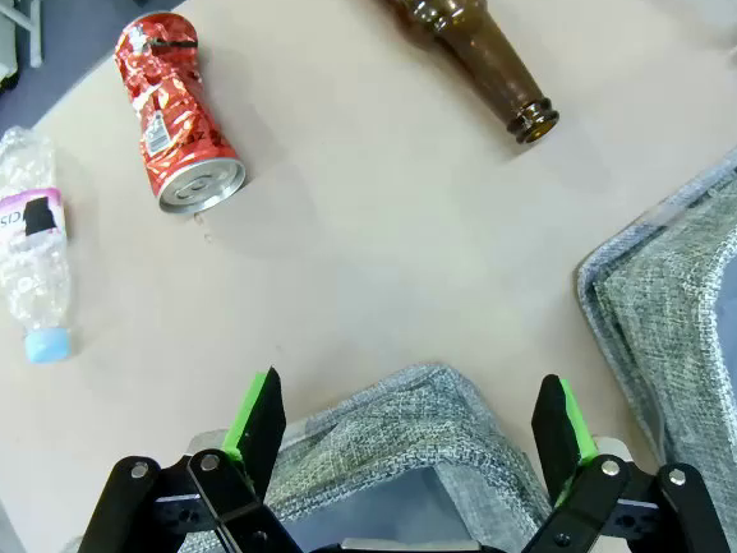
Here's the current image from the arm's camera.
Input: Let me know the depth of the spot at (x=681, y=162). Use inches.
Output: It's about 8.8 in away.
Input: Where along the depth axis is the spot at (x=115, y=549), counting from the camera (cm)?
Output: The depth is 7.0 cm.
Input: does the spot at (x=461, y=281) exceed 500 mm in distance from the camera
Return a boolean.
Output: false
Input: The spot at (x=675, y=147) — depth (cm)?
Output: Somewhere near 22.5 cm.
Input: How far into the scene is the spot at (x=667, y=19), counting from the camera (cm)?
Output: Approximately 24.0 cm.
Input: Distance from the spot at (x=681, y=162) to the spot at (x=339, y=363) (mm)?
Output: They're about 225 mm apart.
